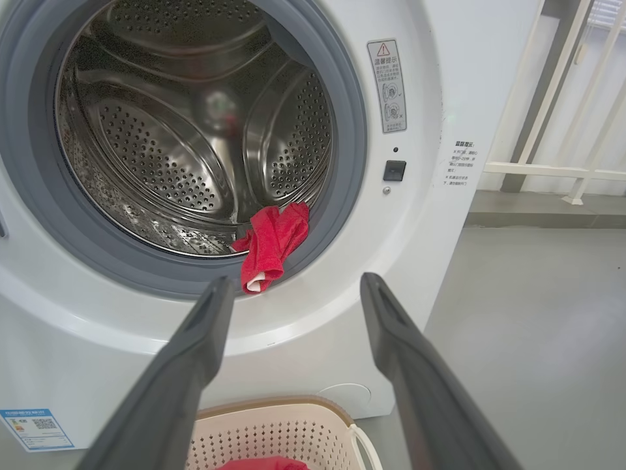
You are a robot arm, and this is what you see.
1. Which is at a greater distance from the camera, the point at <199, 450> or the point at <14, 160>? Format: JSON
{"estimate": "point at <199, 450>"}
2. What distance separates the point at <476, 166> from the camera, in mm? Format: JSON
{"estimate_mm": 341}
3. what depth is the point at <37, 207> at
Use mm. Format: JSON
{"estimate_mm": 294}
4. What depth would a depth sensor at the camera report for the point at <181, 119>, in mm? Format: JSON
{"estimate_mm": 616}
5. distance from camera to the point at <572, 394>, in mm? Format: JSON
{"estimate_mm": 664}
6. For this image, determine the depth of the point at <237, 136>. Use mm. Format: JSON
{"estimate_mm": 639}
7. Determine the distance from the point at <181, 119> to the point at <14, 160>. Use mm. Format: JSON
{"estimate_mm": 378}
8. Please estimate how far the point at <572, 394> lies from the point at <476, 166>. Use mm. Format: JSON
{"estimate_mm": 661}
